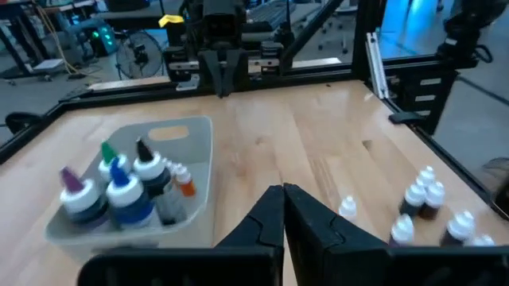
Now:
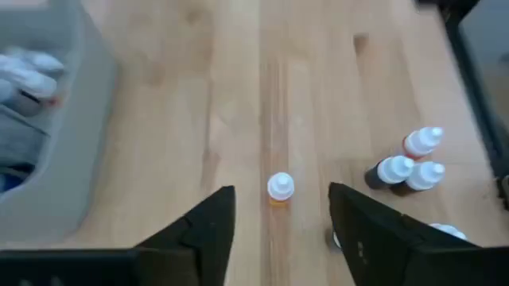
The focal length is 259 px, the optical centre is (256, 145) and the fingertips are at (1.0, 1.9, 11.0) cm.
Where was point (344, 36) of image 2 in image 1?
[357, 142]
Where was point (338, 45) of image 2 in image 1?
[354, 147]
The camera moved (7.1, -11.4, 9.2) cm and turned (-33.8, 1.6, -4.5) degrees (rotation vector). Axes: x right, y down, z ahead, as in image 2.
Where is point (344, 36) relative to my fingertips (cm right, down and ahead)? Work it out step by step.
Same point in image 1: (357, 142)
Lens distortion: small
Without the rotation = (357, 142) rotated by (33.8, -1.6, 4.5) degrees = (374, -21)
Shift in y = -21 − 36 = -57 px
Pixels from centre = -21 − 145 = -166 px
Depth = (focal length × move down − pixels from centre × move ahead) ÷ shift = (259 × (-11.4) − (-166) × 9.2) ÷ (-57) = (-2952.6 − (-1527.2)) ÷ (-57) = -1425.4 ÷ (-57) = 25.0 cm
Right of the camera ≈ 8.6 cm
Down from the camera ≈ -10.6 cm
From the fingertips = (right, down, depth) − fingertips = (8.6, -10.6, 25.0) − (1.0, 1.9, 11.0) = (7.6, -12.5, 14.0) cm
Between the fingers? no
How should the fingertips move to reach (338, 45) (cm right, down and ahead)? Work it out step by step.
Same point in image 1: (354, 147)
Lens distortion: small
Without the rotation = (354, 147) rotated by (33.8, -1.6, 4.5) degrees = (369, -14)
Shift in y = -14 − 45 = -59 px
Pixels from centre = -14 − 145 = -159 px
Depth = (focal length × move down − pixels from centre × move ahead) ÷ shift = (259 × (-11.4) − (-159) × 9.2) ÷ (-59) = (-2952.6 − (-1462.8)) ÷ (-59) = -1489.8 ÷ (-59) = 25.3 cm
Right of the camera ≈ 8.1 cm
Down from the camera ≈ -9.9 cm
From the fingertips = (right, down, depth) − fingertips = (8.1, -9.9, 25.3) − (1.0, 1.9, 11.0) = (7.1, -11.8, 14.3) cm
Between the fingers? no
